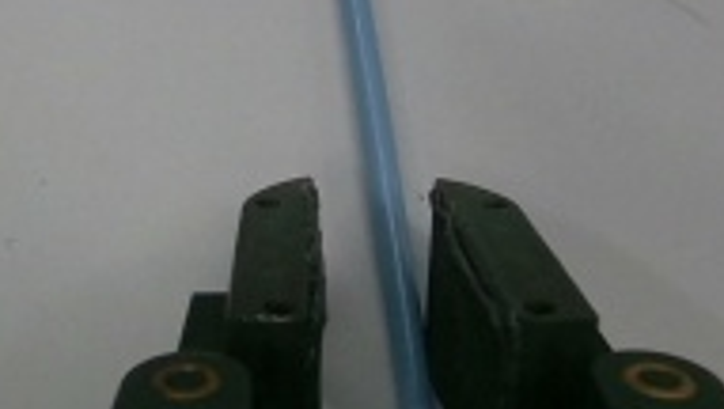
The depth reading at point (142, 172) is 113 millimeters.
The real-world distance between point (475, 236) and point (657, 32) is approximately 65 millimeters.
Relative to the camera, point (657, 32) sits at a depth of 126 millimeters.
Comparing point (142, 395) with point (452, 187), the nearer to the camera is point (142, 395).
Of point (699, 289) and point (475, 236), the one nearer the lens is point (475, 236).
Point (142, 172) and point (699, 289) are 77 millimeters apart.
